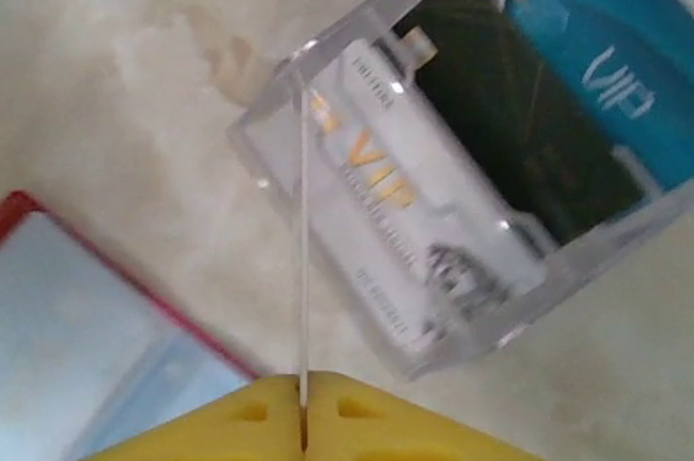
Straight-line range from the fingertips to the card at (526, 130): 13.7 cm.
